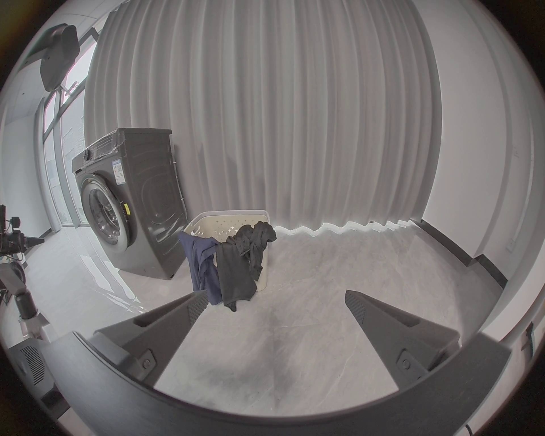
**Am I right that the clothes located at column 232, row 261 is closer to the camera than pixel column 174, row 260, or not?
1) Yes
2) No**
1

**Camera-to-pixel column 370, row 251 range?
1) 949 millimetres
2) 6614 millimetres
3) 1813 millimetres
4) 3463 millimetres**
1

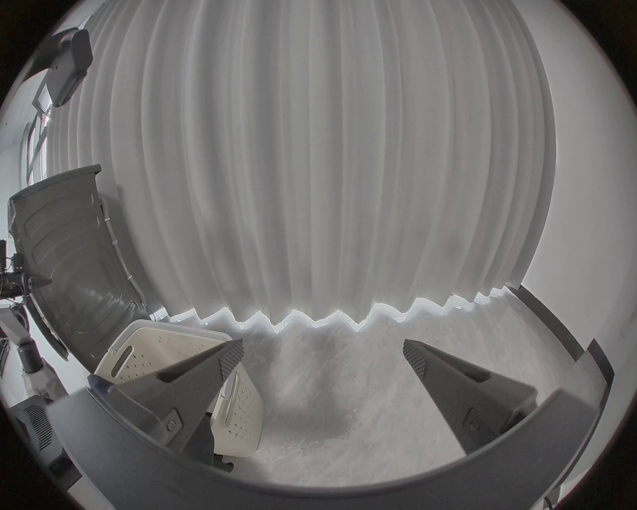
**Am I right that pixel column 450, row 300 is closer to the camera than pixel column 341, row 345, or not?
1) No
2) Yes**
1

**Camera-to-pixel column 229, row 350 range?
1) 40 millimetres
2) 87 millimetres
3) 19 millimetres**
2

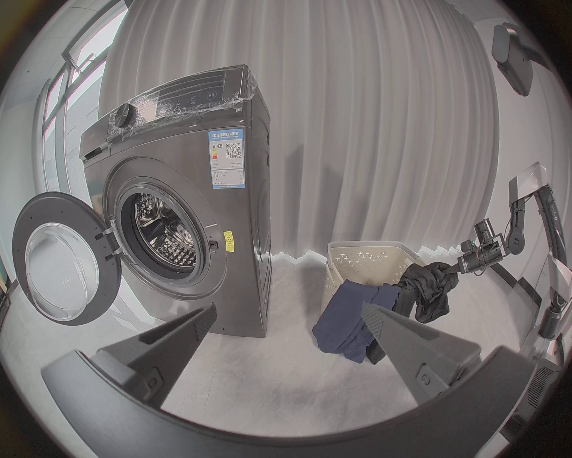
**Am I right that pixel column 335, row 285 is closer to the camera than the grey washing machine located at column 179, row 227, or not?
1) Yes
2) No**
1

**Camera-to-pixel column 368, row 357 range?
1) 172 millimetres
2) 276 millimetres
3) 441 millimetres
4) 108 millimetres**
3

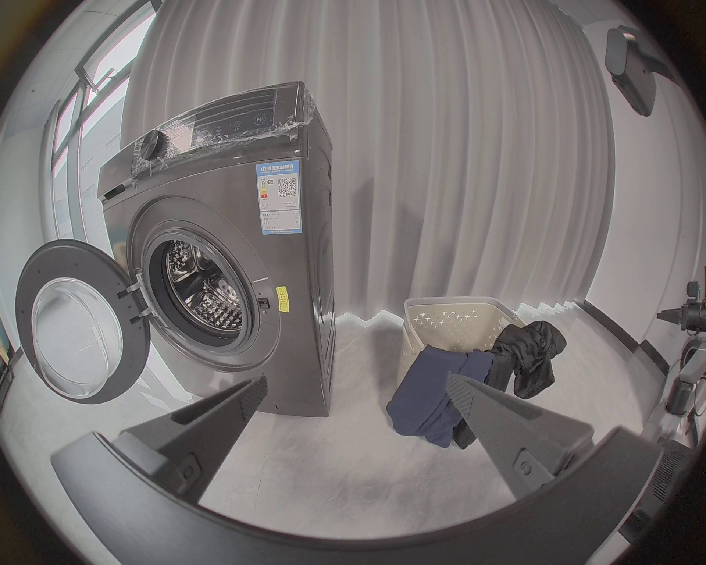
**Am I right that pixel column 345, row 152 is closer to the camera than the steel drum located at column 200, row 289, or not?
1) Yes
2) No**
2

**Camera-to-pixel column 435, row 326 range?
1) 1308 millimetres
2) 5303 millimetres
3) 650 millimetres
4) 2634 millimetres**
3

